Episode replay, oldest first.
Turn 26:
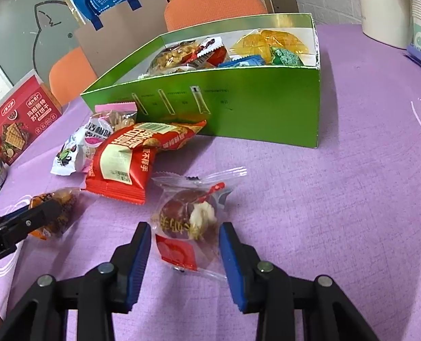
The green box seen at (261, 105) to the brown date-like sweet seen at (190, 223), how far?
96 mm

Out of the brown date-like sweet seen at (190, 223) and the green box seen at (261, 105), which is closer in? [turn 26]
the brown date-like sweet

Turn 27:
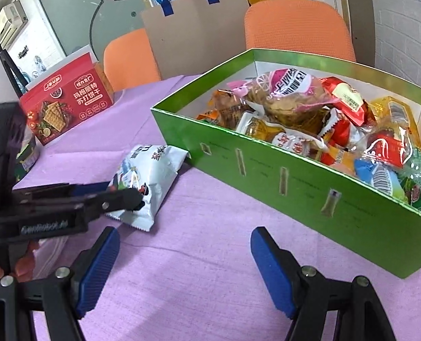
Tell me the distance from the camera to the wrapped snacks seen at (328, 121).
153 mm

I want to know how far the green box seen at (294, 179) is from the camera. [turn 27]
125 mm

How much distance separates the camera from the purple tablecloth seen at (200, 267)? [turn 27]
147 mm

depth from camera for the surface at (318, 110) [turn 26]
125 mm

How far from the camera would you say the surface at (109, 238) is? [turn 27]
93 mm

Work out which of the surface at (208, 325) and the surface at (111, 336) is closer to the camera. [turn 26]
the surface at (111, 336)

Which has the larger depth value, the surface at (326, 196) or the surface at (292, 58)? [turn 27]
the surface at (292, 58)

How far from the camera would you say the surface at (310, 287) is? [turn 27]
64 mm

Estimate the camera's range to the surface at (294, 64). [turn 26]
160 mm

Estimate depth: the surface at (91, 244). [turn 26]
150 mm

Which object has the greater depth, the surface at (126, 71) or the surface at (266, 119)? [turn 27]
the surface at (126, 71)

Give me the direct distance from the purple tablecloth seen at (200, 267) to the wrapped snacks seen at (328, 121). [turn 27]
158 mm

